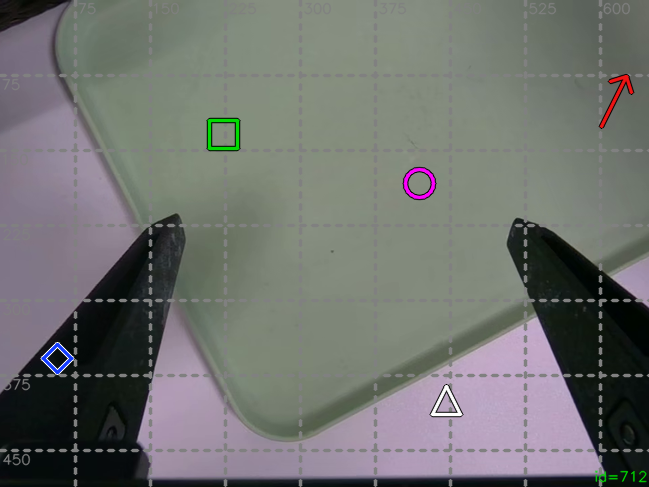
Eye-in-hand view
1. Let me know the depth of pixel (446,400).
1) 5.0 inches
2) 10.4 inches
2)
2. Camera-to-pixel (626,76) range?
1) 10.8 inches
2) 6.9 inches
1)
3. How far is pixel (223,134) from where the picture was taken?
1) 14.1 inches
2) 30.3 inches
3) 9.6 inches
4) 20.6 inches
3)
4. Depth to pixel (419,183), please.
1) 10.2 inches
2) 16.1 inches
1)
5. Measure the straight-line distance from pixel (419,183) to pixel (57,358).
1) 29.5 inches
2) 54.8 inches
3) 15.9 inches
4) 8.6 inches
4)
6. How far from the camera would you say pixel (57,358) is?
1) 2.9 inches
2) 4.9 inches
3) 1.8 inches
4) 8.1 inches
1)
